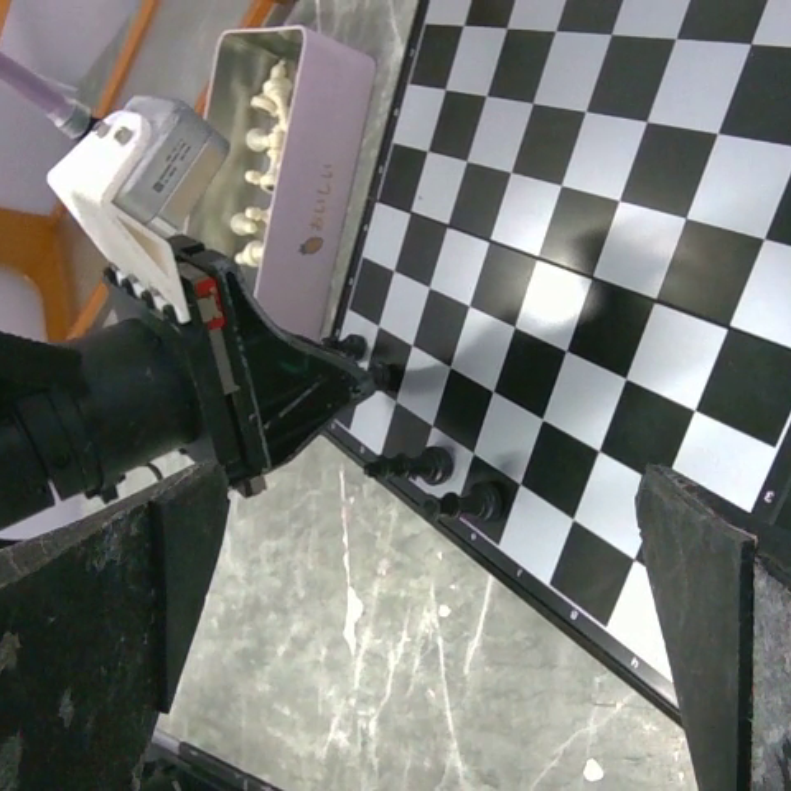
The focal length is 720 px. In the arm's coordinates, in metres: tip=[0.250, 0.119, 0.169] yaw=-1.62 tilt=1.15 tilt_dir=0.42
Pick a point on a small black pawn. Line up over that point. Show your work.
Small black pawn: pixel (427, 465)
Spot straight below the gripper: (737, 469)
Offset right in the picture ~ -0.150 m
Offset up in the picture ~ 0.000 m
Picture right, in the arm's axes = (cos(yaw), sin(yaw)) = (cos(-1.62), sin(-1.62)) = (-0.049, -0.999)
Picture up, in the arm's axes = (-sin(yaw), cos(yaw)) = (0.999, -0.049)
Move = offset right * picture right + offset up * picture up = -0.150 * (-0.049, -0.999) + 0.000 * (0.999, -0.049) = (0.007, 0.150) m
Target = tip + move = (0.250, 0.119) + (0.007, 0.150) = (0.257, 0.269) m
Length of the move = sqrt(0.007**2 + 0.150**2) = 0.150 m
Lined up before moving (within 0.02 m)? 0.150 >= 0.02, so no
